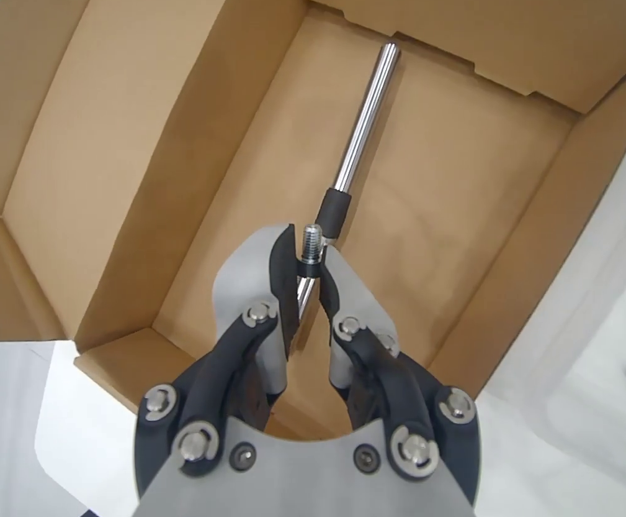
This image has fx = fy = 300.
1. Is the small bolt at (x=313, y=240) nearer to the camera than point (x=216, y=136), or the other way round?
The small bolt at (x=313, y=240).
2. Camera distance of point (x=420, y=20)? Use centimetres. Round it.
Approximately 19 centimetres.
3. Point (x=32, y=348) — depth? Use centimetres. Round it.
Approximately 109 centimetres.
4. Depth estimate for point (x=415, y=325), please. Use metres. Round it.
Approximately 0.21 metres.
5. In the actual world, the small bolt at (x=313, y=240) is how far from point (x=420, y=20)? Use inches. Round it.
Approximately 7 inches.
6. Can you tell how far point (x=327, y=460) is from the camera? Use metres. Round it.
Approximately 0.06 metres.
